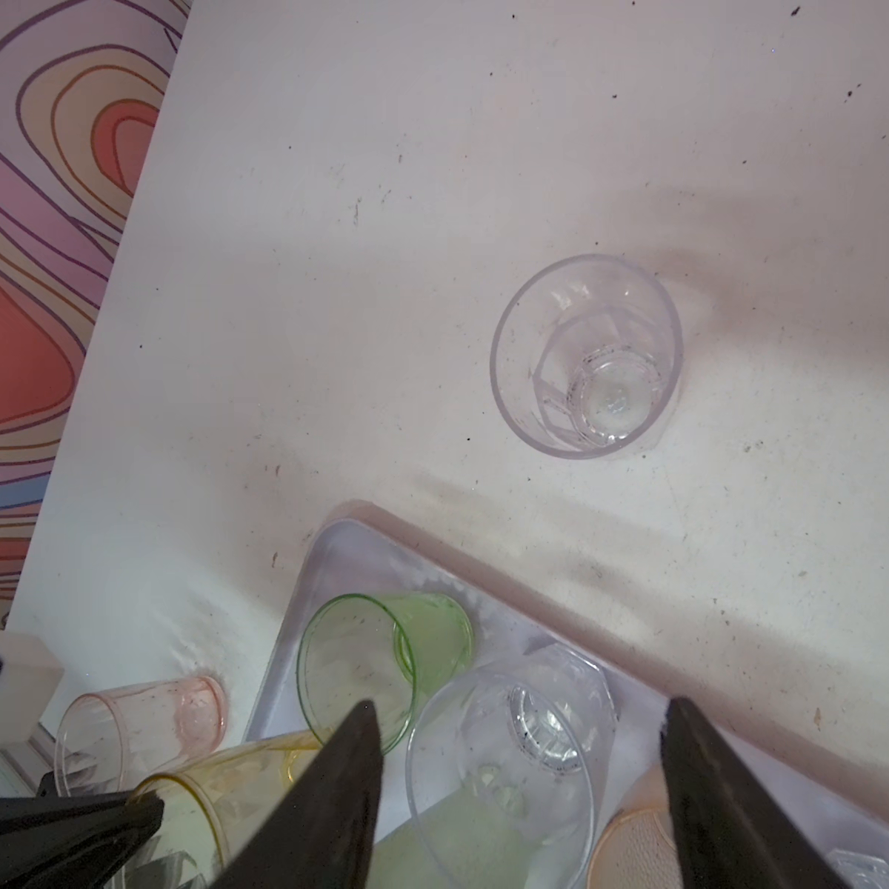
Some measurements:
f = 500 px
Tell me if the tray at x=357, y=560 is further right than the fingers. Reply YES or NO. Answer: NO
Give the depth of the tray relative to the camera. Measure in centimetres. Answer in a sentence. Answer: Along the camera's viewing axis, the tray is 34.9 cm out.
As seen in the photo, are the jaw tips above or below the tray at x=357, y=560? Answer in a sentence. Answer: The jaw tips appear below the tray at x=357, y=560 in the photo.
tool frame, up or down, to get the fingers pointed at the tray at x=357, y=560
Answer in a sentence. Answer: To aim directly at the tray at x=357, y=560, the end effector must shift, in its own frame, down.
